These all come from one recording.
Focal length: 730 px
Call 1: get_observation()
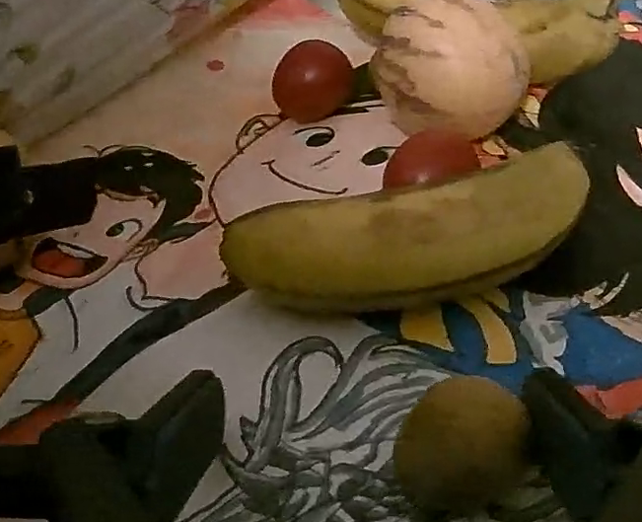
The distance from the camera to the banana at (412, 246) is 0.181 m.
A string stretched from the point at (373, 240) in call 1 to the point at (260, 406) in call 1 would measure 0.049 m.
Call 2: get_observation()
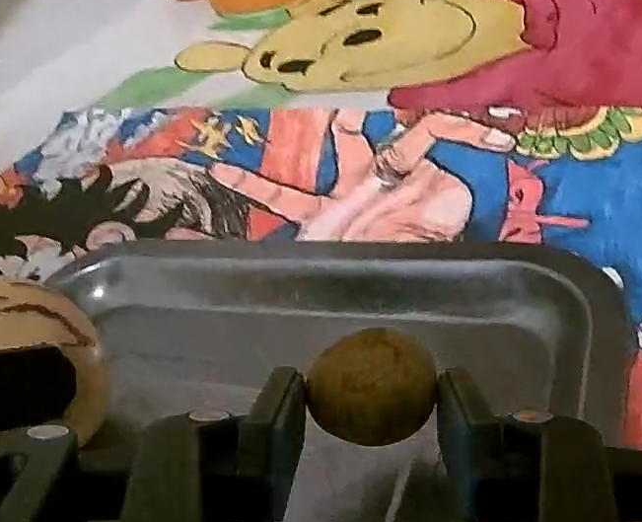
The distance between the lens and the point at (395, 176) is 0.268 m.
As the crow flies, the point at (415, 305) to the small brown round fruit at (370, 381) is 0.097 m.
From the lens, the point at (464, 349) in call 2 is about 0.203 m away.
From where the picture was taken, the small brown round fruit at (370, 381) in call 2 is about 0.124 m away.
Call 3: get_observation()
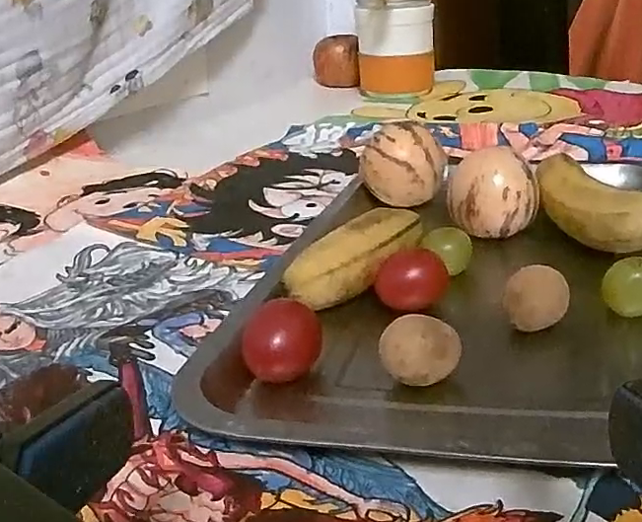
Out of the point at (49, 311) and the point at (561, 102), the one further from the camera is the point at (561, 102).
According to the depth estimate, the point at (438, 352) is 0.260 m from the camera.
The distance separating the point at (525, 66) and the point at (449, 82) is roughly 0.262 m.
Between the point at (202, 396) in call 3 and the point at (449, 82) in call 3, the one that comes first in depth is the point at (202, 396) in call 3.
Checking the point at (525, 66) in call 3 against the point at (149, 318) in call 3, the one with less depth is the point at (149, 318) in call 3.
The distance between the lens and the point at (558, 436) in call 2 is 0.090 m.
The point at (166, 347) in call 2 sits 0.236 m from the camera.
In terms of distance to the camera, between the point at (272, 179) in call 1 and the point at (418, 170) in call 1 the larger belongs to the point at (272, 179) in call 1.
